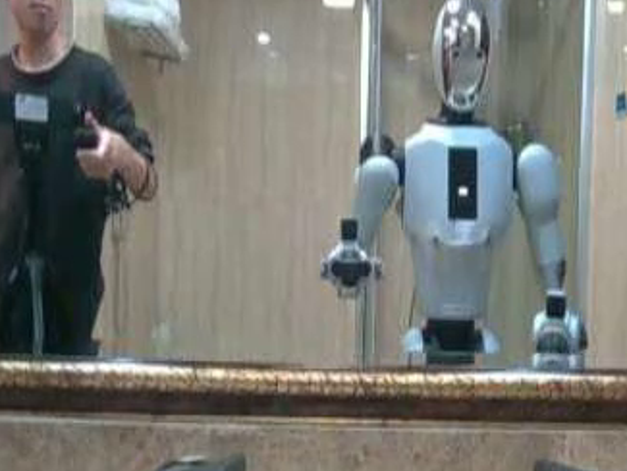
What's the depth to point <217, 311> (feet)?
4.9
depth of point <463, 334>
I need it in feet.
2.5
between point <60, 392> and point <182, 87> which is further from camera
point <182, 87>
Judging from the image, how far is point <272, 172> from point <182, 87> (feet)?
0.9
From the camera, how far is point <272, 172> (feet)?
4.9
